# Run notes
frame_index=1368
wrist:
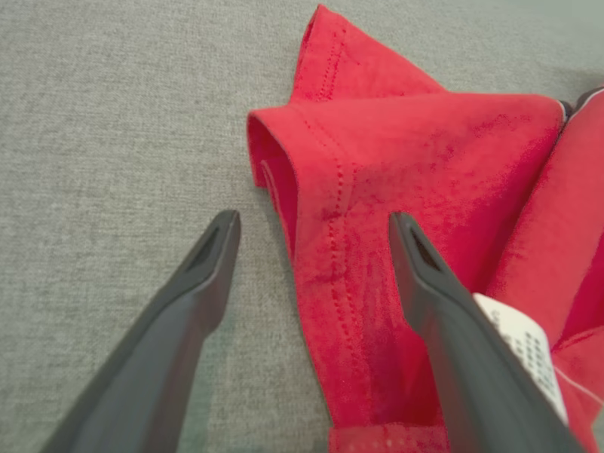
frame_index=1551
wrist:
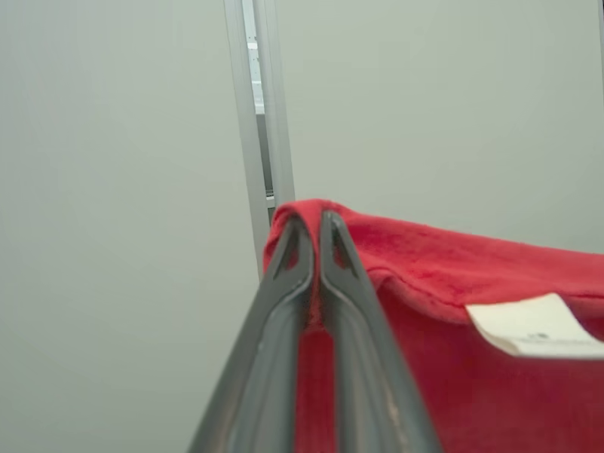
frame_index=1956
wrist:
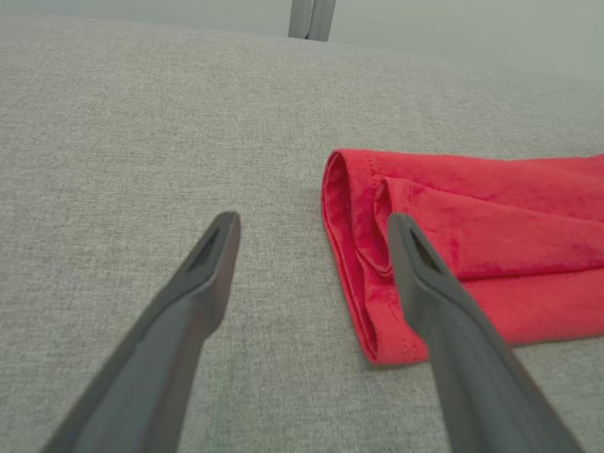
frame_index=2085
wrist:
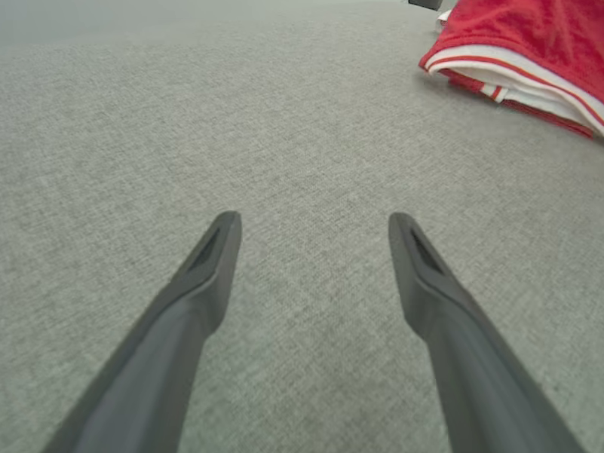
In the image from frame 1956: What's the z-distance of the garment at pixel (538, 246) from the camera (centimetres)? 17.4 cm
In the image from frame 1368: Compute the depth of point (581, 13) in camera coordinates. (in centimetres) 66.3 cm
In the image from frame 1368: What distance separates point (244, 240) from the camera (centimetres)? 12.7 cm
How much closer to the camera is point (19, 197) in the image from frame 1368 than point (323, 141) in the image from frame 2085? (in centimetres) 7.0 cm
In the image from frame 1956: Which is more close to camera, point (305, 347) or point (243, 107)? Point (305, 347)
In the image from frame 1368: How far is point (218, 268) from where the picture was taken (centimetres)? 8.6 cm
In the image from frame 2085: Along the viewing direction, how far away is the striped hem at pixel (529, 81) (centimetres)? 23.3 cm
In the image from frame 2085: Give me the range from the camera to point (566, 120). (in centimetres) 24.9 cm
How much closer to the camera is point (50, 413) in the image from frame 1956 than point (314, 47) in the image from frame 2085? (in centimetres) 15.1 cm
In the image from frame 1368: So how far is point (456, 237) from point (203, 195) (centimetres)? 9.1 cm
